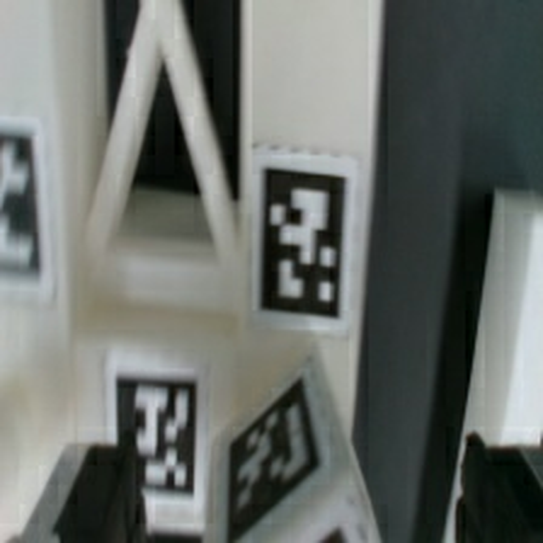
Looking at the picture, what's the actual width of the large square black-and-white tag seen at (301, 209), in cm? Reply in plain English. My estimate is 2.4 centimeters.
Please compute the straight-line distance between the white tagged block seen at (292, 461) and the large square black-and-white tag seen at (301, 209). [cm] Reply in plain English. I get 3.3 centimeters.
